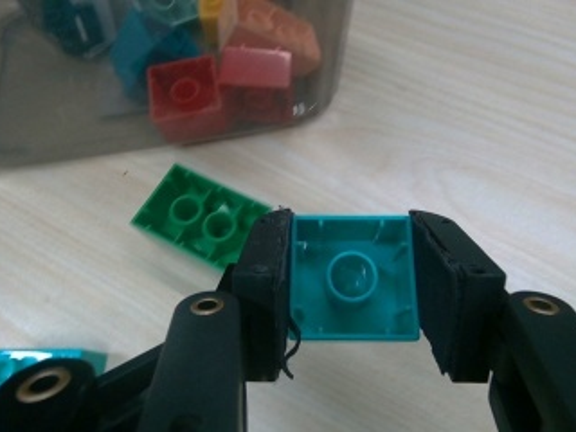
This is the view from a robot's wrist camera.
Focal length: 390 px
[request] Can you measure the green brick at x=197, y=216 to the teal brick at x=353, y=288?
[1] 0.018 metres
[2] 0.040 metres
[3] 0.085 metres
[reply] 3
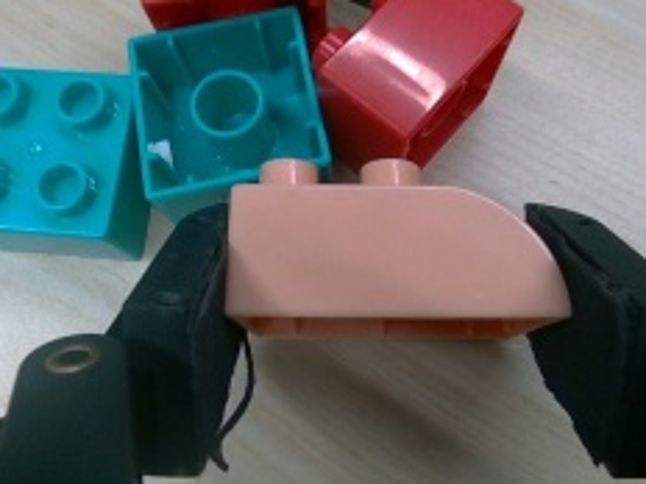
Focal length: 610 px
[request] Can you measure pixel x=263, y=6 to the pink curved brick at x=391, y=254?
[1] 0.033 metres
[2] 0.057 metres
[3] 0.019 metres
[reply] 2
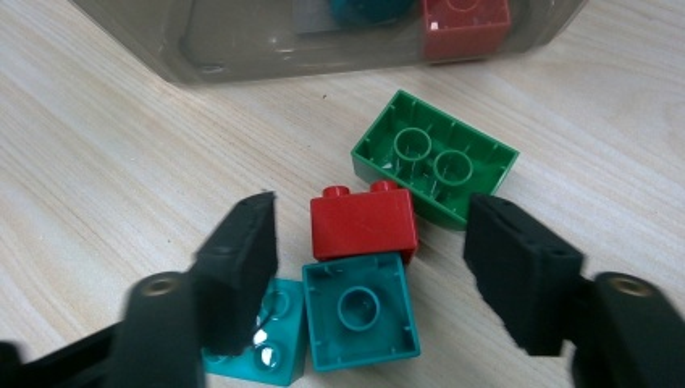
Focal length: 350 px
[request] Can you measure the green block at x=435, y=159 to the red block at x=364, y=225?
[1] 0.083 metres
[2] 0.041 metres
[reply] 2
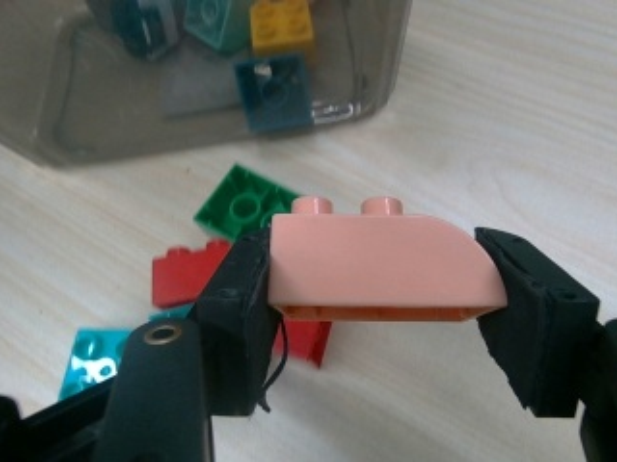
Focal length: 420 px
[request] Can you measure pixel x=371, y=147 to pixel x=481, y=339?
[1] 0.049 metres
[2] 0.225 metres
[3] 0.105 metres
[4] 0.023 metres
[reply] 3
